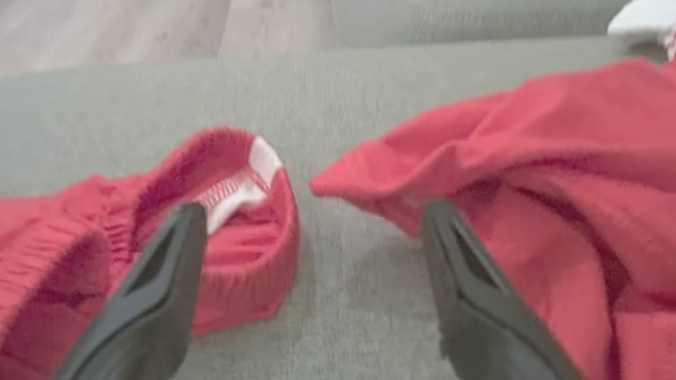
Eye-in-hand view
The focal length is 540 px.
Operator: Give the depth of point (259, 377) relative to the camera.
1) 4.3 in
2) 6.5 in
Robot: 2
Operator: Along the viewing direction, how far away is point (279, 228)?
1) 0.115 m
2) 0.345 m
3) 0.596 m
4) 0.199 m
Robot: 4
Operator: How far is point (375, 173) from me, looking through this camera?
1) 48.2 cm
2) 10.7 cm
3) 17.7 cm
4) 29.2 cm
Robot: 3
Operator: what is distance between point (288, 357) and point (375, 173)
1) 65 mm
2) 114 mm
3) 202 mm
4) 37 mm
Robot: 1
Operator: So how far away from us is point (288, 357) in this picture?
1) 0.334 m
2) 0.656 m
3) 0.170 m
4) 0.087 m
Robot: 3
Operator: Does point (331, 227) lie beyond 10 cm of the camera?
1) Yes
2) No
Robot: 1
